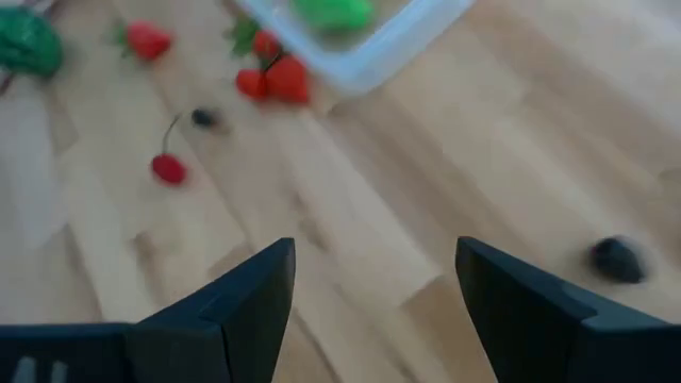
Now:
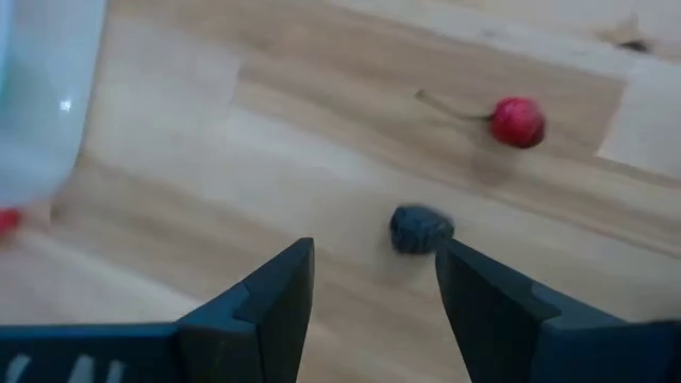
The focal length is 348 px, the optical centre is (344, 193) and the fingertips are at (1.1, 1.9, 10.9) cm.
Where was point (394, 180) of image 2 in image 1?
[601, 217]
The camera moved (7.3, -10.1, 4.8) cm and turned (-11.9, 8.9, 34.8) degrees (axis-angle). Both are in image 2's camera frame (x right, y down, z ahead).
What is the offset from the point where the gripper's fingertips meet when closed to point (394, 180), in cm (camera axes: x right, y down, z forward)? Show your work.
Same point in image 1: (601, 217)
Lens distortion: small
Without the rotation = (601, 217) rotated by (11.9, -8.9, -34.8) degrees = (488, 20)
Parallax in y = 20 - 180 = -160 px
Pixels from centre = 20 - 193 = -173 px
Depth = (focal length * move down - pixels from centre * move ahead) / parallax = (348 * (-10.1) - (-173) * 4.8) / (-160) = (-3514.8 - (-830.4)) / (-160) = -2684.4 / (-160) = 16.8 cm
Right of the camera = (x - centre x) * depth / focal length = (394 - 344) * 16.8 / 348 = 2.4 cm
Down from the camera = (y - centre y) * depth / focal length = (180 - 193) * 16.8 / 348 = -0.6 cm
From the fingertips = (right, down, depth) - fingertips = (2.4, -0.6, 16.8) - (1.1, 1.9, 10.9) = (1.3, -2.5, 5.9) cm
Between the fingers? no
